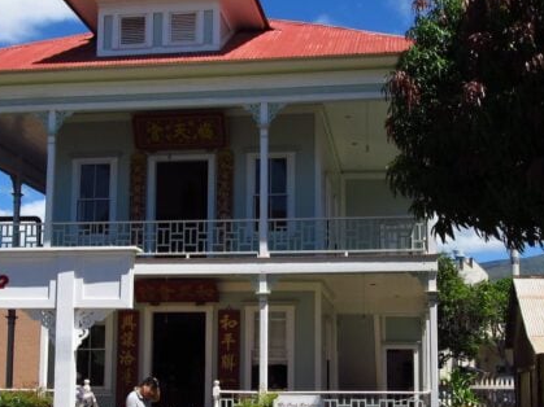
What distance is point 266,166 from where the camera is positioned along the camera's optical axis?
60.2 ft

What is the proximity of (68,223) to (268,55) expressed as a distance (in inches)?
200

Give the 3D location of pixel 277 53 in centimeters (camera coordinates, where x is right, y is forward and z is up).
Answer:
(10, 1888, 288)

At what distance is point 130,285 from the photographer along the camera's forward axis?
913 centimetres

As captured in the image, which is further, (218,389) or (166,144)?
(166,144)

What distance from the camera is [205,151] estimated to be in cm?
2038

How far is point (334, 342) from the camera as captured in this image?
75.9ft

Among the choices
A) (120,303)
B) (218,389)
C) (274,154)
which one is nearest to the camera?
(120,303)

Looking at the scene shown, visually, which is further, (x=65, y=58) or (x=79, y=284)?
(x=65, y=58)

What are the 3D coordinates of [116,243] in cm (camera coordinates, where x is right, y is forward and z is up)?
(-317, 1964, -80)

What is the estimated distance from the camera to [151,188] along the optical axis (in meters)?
20.3

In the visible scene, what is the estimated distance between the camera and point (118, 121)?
20.9 m

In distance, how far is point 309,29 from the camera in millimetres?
21900

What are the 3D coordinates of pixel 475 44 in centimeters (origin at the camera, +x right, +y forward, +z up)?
(198, 959, 155)

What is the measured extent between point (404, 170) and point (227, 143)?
10.1 metres

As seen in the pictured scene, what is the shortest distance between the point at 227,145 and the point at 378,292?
4835 mm

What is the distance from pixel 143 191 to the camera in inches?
801

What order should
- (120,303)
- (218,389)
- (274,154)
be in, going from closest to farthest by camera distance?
(120,303) → (218,389) → (274,154)

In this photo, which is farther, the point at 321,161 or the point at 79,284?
the point at 321,161

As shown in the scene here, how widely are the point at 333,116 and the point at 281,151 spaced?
4.29ft

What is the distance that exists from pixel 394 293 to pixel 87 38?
9180mm

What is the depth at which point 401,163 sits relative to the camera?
34.5ft

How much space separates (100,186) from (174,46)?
341cm
